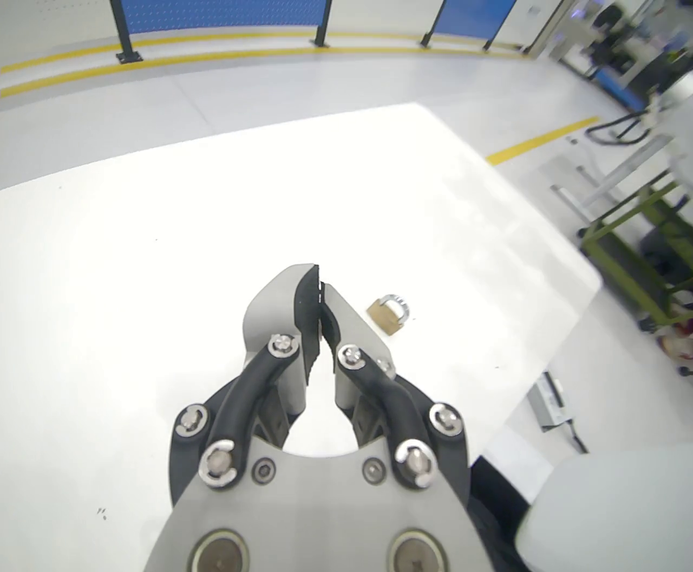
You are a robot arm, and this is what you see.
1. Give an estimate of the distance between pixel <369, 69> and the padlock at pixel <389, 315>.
250.7cm.
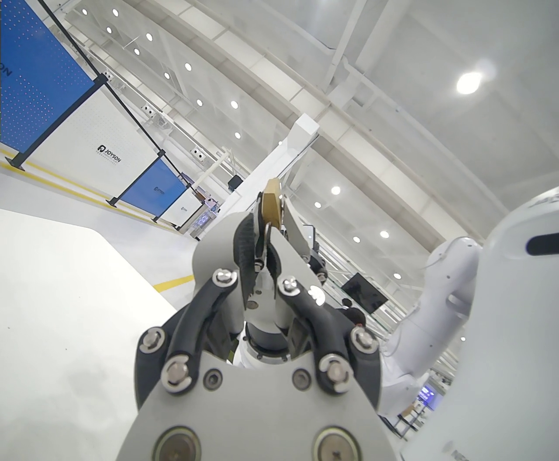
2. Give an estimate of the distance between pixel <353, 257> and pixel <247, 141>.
511.8cm.
